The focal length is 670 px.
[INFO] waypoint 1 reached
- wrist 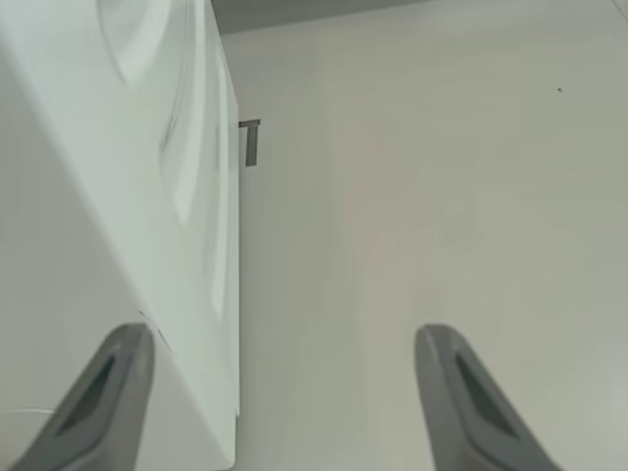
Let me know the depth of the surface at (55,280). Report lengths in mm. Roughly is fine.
272
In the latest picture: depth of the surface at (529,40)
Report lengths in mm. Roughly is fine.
770
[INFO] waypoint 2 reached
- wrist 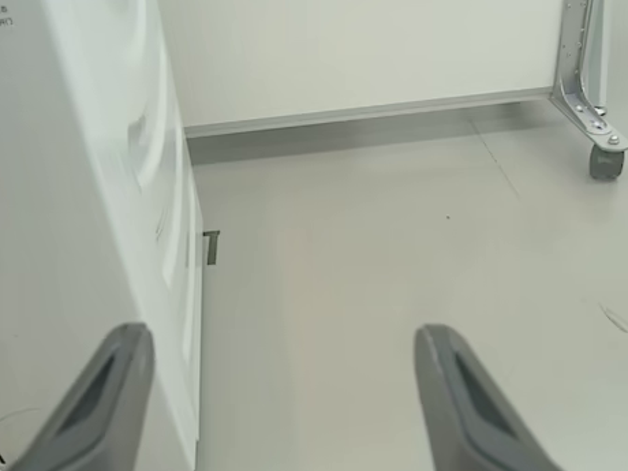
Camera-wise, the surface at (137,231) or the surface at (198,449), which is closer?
surface at (137,231)
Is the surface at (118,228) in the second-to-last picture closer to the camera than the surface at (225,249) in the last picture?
yes
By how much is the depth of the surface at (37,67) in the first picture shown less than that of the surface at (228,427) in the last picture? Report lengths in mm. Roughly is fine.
406
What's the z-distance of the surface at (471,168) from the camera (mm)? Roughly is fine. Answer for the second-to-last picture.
634
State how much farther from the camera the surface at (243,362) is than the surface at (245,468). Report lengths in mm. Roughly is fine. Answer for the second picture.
113
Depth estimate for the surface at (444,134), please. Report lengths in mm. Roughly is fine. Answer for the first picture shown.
674
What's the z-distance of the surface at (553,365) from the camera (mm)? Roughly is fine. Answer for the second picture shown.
675
